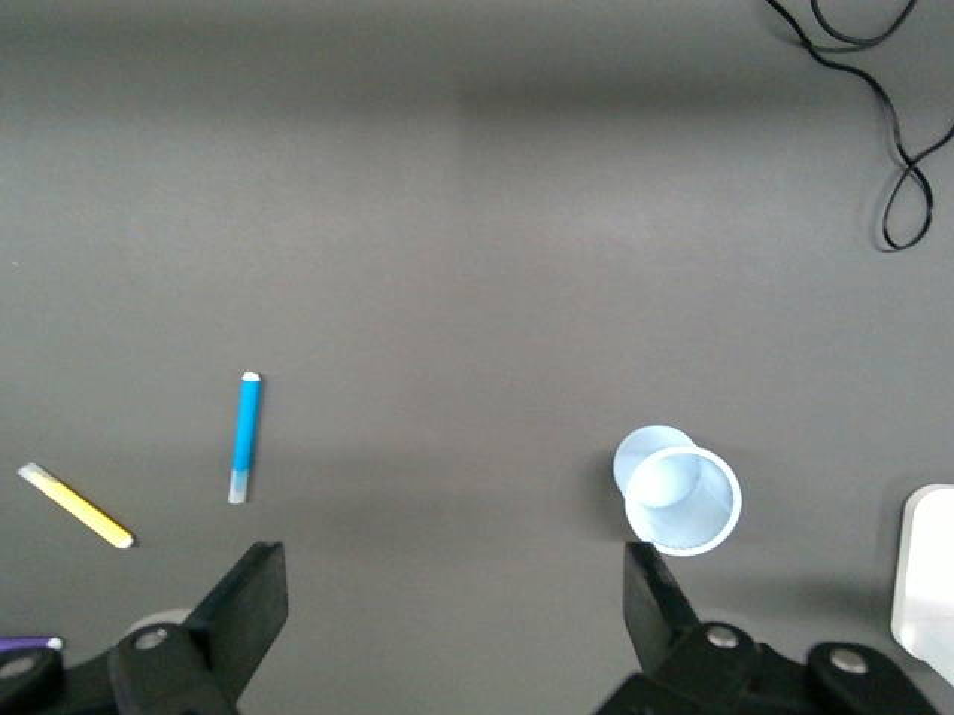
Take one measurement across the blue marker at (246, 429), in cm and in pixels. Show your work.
Physical span ≈ 13.6 cm
Edges: (238, 504), (253, 373)
Span in the image = √((253 − 238)² + (504 − 373)²) = 132 px
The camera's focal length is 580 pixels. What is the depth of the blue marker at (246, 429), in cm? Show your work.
Distance from the camera = focal length × physical span ÷ span in the image = 580 × 13.6 ÷ 132 = 59.8 cm
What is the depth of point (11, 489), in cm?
59.9
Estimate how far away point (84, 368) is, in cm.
57.8
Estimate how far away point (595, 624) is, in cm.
57.6
